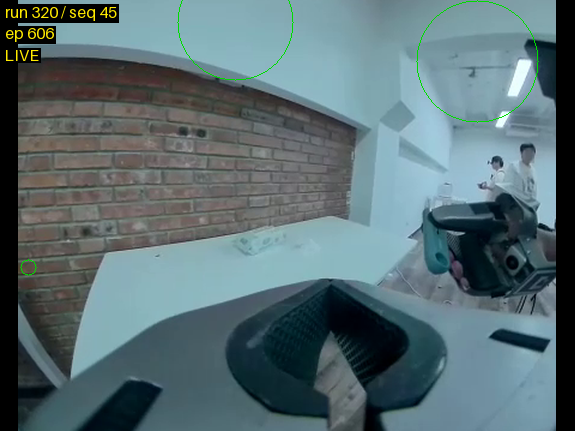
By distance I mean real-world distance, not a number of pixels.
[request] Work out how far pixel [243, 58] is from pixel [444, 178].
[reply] 550.6 centimeters
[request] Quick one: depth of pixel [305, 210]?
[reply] 107.8 centimeters
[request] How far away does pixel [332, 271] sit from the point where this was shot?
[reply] 54.9 centimeters
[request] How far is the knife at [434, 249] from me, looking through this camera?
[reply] 14.6 centimeters
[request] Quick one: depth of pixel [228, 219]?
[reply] 81.6 centimeters
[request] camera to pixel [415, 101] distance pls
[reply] 101.4 centimeters
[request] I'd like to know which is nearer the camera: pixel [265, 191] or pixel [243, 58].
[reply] pixel [243, 58]
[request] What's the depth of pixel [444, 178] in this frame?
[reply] 372.5 centimeters
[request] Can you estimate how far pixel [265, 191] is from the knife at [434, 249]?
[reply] 80.4 centimeters
